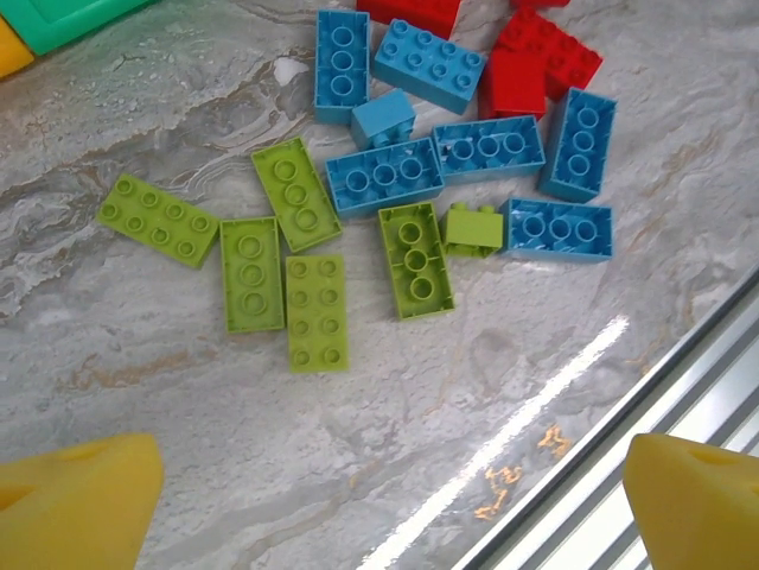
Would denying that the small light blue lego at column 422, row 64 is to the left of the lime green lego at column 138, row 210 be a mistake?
no

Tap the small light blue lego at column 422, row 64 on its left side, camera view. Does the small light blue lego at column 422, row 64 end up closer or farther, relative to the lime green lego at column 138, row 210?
farther

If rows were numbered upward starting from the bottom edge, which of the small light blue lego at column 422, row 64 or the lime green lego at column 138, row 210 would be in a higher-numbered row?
the small light blue lego

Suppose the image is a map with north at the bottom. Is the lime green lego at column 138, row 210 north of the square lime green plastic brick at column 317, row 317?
no

